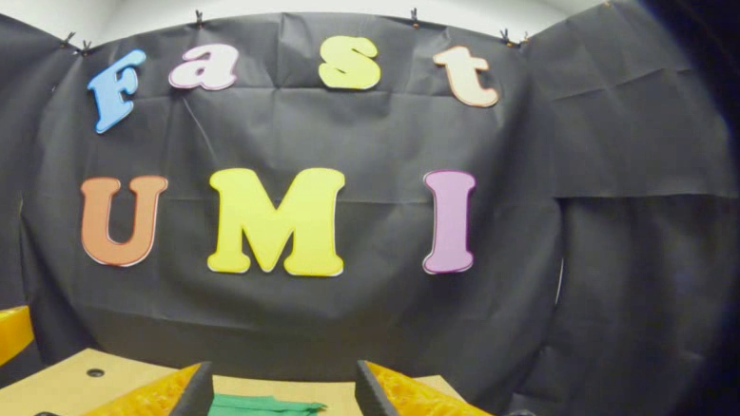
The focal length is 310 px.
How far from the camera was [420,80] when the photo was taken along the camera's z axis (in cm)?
93.2

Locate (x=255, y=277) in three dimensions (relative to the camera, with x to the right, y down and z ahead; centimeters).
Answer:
(-28.6, 20.1, 71.4)

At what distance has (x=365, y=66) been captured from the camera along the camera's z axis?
908 mm

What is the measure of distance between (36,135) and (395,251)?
4.206 ft

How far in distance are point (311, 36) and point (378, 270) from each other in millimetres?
883

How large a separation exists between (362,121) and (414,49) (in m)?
0.429

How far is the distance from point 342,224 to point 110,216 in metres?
0.671

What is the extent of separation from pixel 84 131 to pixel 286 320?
0.963 m

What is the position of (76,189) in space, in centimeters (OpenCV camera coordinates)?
(-87.9, -9.7, 61.3)

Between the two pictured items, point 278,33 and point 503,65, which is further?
point 503,65

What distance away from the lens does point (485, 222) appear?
861 millimetres

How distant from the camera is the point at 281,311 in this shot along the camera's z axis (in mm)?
711

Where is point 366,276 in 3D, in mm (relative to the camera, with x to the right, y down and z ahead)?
(-4, 200, 773)

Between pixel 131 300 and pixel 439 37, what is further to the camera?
pixel 439 37

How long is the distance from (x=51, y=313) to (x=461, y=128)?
1.506 m

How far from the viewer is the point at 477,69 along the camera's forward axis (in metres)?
0.983

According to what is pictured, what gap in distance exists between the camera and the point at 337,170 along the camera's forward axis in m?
0.812

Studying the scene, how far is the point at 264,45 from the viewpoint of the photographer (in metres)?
0.848

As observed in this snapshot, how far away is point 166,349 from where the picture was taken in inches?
24.49

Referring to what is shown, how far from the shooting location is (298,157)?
0.797 metres

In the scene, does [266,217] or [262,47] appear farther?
[262,47]
